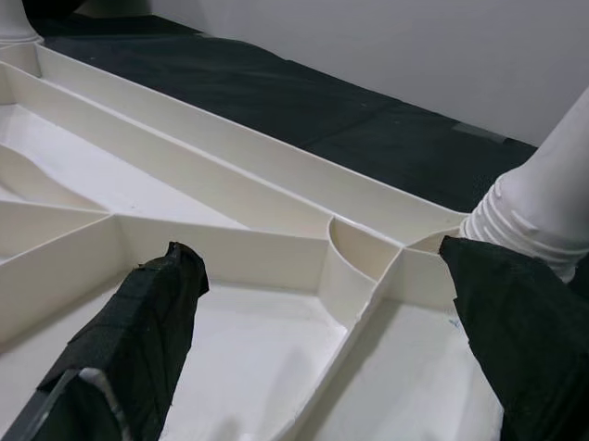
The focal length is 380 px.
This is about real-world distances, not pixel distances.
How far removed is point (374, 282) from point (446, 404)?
0.188 ft

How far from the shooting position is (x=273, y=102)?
49.6 cm

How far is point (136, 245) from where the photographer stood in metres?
0.190

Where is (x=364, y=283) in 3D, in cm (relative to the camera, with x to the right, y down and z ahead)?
(3.3, 3.0, 17.8)

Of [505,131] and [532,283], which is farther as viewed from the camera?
[505,131]

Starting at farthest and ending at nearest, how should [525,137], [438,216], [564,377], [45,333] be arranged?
1. [525,137]
2. [438,216]
3. [45,333]
4. [564,377]

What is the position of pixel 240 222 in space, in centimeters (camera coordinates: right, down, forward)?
(-3.6, 0.1, 25.0)

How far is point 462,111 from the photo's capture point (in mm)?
488

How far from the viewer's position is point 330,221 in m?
0.218

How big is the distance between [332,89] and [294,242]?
45.8cm

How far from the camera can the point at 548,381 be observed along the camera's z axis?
6.4 centimetres

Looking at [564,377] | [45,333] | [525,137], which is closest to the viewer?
[564,377]

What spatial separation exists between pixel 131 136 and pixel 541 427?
1.014ft

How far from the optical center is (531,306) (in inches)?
2.77

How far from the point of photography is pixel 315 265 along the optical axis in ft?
0.642

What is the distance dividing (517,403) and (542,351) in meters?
0.012

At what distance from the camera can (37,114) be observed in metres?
0.348

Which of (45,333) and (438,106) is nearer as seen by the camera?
(45,333)

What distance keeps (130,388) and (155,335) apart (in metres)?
0.011

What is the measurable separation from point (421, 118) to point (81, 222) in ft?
1.496

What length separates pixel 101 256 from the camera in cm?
18.0

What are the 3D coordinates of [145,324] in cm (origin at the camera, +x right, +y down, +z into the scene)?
(-2.7, 1.9, 6.8)
